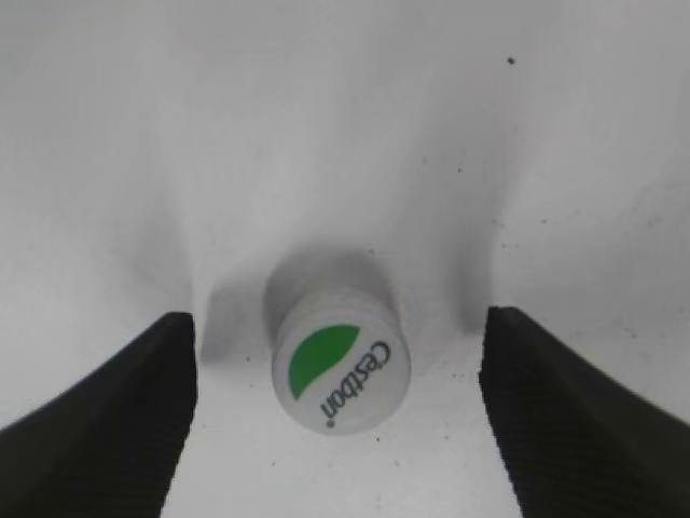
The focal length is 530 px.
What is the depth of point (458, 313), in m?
0.122
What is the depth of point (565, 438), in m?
0.083
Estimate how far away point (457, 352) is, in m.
0.124
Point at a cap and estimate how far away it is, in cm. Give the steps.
Pixel: (339, 369)
Edge pixels: (320, 287), (356, 431)
Span in the image = √((356 − 320)² + (431 − 287)²) = 148 px
Actual span ≈ 3.2 cm
Distance = focal length × actual span / span in the image = 530 × 3.2 / 148 = 11.5 cm
